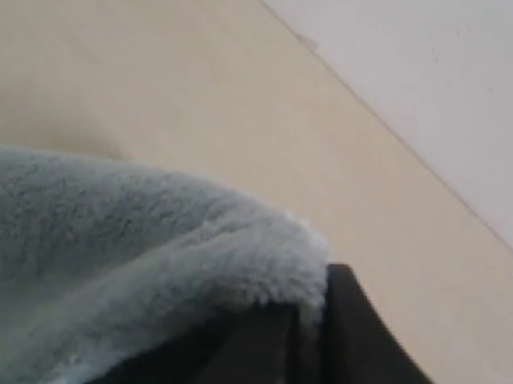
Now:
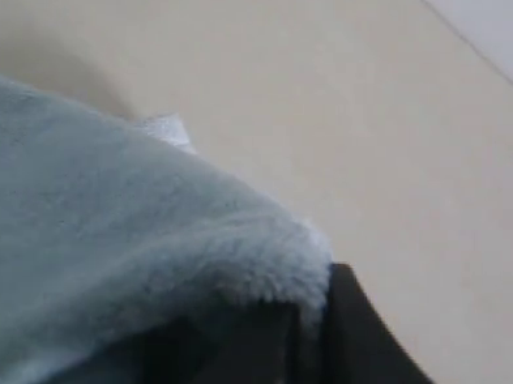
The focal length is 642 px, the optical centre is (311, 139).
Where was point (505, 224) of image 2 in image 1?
[431, 290]
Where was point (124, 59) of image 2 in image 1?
[154, 150]
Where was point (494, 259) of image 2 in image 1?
[420, 317]
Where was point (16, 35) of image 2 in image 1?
[82, 131]
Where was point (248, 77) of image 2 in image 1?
[241, 167]
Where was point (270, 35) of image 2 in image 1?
[259, 137]
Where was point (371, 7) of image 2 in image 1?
[335, 118]
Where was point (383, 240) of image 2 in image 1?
hidden
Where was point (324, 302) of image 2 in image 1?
on the gripper
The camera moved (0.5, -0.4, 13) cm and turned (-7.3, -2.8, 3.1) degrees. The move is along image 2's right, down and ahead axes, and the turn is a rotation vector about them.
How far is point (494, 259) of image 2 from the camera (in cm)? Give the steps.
In image 1: (420, 317)
Lens distortion: small
Corrected for the turn = (420, 317) rotated by (7.3, 2.8, -3.1) degrees = (456, 226)
Parallax in x = 456 - 494 = -38 px
Pixels from centre = 456 - 311 = 145 px
Depth = (focal length · move right - pixels from centre · move ahead) / parallax = (642 · 0.5 - 145 · 13) / (-38) = (321 - 1885) / (-38) = -1564 / (-38) = 41.2 cm
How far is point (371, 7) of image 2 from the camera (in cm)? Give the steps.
In image 1: (335, 118)
Lens distortion: small
Corrected for the turn = (335, 118) rotated by (7.3, 2.8, -3.1) degrees = (364, 33)
Parallax in y = 33 - 7 = 26 px
Pixels from centre = 33 - 139 = -106 px
Depth = (focal length · move down - pixels from centre · move ahead) / parallax = (642 · (-0.4) - (-106) · 13) / 26 = (-256.8 - (-1378)) / 26 = 1121.2 / 26 = 43.1 cm
